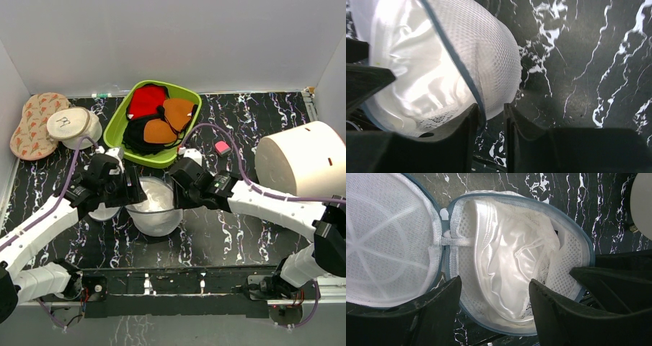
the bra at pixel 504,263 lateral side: right
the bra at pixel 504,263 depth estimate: 7.6 in
